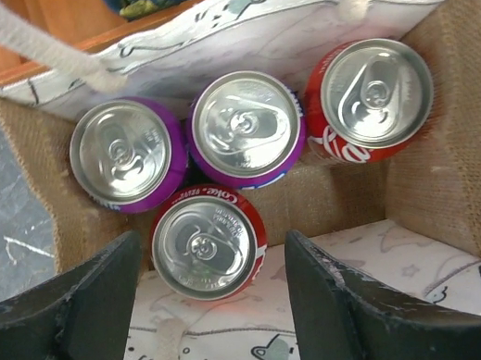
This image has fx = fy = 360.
How far ahead, along the approach direction, is the red can @ (368, 100) from the gripper fingers (inches)? A rough figure will do.
Answer:
3 inches.
In gripper-forward terms, how far away is the purple beverage can @ (129, 154) from the tips (inches)? A rough figure will do.
Answer:
2 inches.
How big is the sideways gap from the hand to the bag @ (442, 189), and which way (inches)? A rough figure will do.
Answer:
Right 5 inches.
Compute the lateral displacement of the red can @ (368, 100) from the center of the fingertips. (in inches) A rough figure will do.
Answer:
Right 3 inches.
The purple beverage can @ (129, 154) right of the gripper?
Answer:
No.
